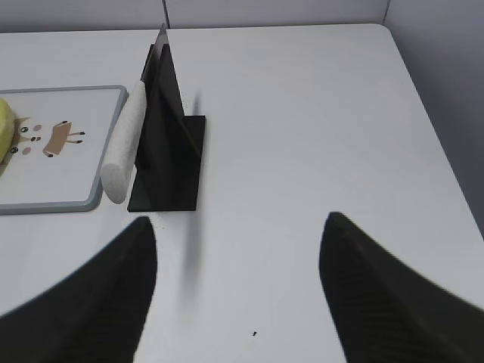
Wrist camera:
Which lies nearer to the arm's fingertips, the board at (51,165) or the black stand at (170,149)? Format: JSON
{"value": "black stand"}
